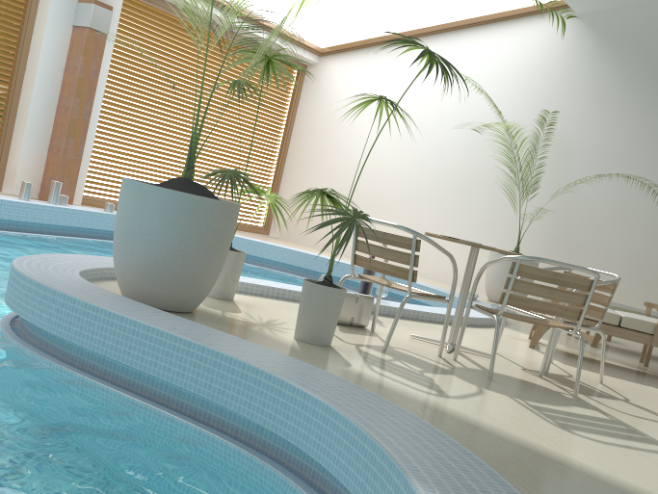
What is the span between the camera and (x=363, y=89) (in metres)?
14.1

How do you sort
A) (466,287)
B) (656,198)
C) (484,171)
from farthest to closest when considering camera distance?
(484,171), (656,198), (466,287)

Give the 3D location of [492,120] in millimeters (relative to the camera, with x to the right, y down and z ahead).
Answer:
(2420, -1862, 12733)

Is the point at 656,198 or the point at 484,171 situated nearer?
the point at 656,198

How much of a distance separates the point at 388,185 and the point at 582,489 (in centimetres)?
1088

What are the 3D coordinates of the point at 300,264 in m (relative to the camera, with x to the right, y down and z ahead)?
(-0.38, 0.23, 11.32)

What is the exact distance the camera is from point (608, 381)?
590cm

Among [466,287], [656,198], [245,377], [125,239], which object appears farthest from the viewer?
[656,198]

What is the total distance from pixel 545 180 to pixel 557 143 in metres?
0.55

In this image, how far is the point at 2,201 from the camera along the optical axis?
8569 mm

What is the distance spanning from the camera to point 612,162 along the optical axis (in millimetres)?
11698

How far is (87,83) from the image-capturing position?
34.6 feet

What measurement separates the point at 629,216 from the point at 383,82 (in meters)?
4.52

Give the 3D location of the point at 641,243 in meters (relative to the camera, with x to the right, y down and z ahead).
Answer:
(4.13, -0.05, 11.38)

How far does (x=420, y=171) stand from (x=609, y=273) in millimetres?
7616

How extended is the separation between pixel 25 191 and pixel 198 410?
614cm

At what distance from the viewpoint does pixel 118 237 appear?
453 cm

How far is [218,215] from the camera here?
4494mm

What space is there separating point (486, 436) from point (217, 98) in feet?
35.8

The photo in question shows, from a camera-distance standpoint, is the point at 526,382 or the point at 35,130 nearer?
the point at 526,382

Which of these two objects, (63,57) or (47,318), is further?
(63,57)

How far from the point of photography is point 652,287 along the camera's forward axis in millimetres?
11245

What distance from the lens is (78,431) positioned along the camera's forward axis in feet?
10.1
